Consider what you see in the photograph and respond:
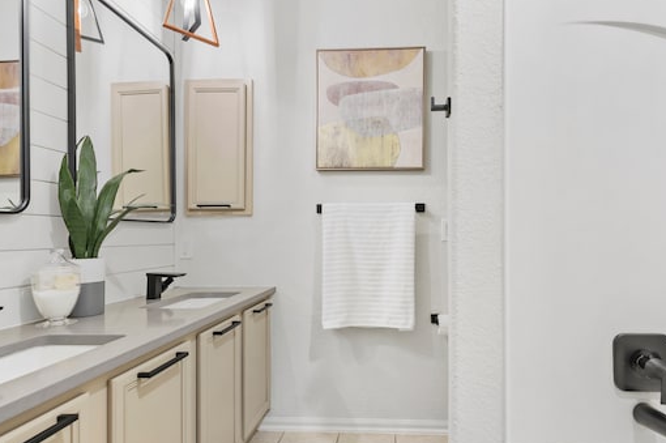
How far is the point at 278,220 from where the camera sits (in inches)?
105

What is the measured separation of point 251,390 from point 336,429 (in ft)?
2.12

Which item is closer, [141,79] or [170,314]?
[170,314]

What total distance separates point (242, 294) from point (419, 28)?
5.85 ft

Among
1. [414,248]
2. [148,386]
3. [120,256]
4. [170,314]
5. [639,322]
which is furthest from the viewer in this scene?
[414,248]

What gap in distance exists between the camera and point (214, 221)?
271 cm

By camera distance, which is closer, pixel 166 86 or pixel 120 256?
pixel 120 256

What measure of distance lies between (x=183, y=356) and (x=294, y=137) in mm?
1527

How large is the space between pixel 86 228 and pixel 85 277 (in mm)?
186

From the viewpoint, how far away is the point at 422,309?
2580 millimetres

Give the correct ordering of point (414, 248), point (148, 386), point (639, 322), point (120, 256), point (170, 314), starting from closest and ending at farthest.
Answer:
point (639, 322), point (148, 386), point (170, 314), point (120, 256), point (414, 248)

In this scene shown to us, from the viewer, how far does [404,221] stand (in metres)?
2.50

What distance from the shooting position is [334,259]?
8.27ft

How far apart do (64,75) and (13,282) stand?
82 centimetres

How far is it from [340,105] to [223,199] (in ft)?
2.83

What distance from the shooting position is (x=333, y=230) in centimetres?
254

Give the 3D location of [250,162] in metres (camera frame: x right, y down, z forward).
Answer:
(-0.48, -0.34, 2.67)

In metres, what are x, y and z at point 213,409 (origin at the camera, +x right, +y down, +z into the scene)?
(-0.47, 0.74, 1.80)

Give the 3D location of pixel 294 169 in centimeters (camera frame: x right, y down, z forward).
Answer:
(-22, -30, 267)

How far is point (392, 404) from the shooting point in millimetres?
2586

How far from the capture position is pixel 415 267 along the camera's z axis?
2.59m

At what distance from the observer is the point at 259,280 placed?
106 inches

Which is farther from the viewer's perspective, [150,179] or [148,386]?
[150,179]
